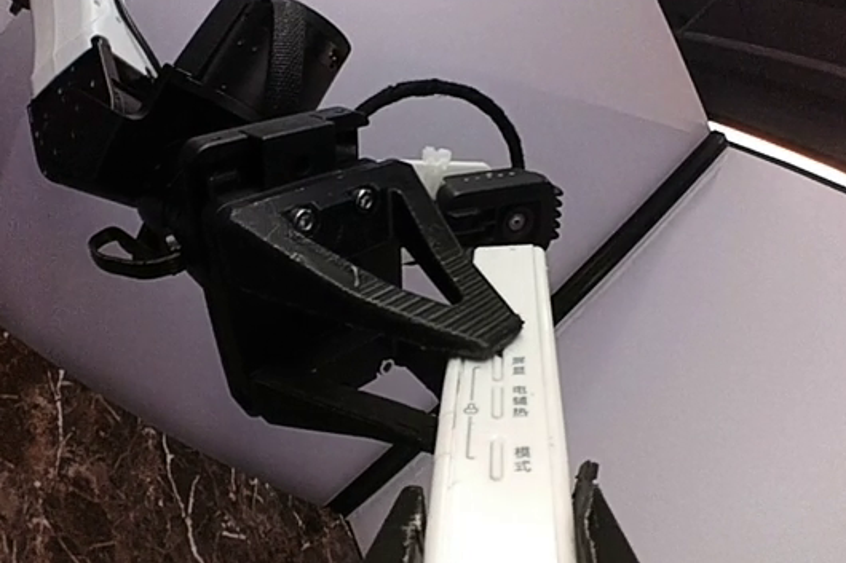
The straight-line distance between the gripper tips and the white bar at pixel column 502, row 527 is 1.8 cm.
